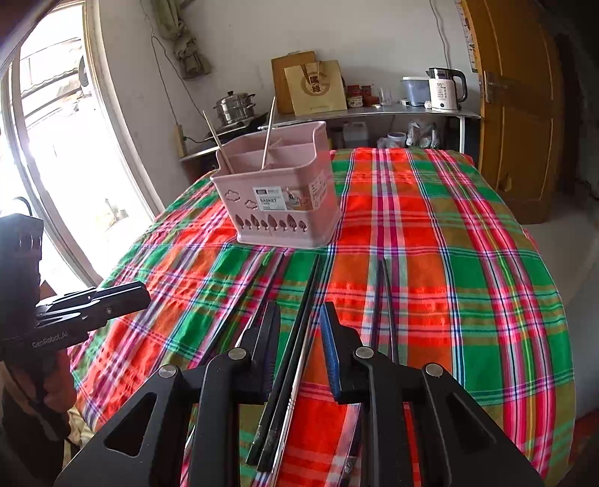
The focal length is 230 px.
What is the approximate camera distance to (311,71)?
3.248 feet

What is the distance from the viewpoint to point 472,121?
790mm

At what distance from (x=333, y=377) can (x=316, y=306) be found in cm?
15.3

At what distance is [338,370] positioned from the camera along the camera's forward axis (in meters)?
0.072

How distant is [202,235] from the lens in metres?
0.381

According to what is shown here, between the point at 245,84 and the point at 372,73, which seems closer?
the point at 372,73

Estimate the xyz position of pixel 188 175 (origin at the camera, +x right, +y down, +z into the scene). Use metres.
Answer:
(-0.775, -0.544, 1.447)

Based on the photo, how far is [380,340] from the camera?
18.0 centimetres

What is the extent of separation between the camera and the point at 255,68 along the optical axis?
1242 millimetres

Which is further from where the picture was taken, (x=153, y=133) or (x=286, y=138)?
(x=153, y=133)

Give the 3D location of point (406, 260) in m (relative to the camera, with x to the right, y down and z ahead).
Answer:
(0.121, 0.009, 0.236)

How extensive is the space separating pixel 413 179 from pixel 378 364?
39.6 centimetres

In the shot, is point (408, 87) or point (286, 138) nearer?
point (286, 138)

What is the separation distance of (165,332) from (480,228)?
0.431 metres

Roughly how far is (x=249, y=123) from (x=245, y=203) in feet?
3.678

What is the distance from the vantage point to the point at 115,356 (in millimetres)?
216

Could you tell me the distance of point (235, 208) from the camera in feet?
0.998

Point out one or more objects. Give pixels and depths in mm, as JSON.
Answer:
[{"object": "round table", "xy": [487, 262], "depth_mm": 197}, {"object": "steamer pot", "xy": [234, 107], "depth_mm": 1197}, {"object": "kettle", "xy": [446, 90], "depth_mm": 717}, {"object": "metal counter", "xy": [374, 111], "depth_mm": 981}]
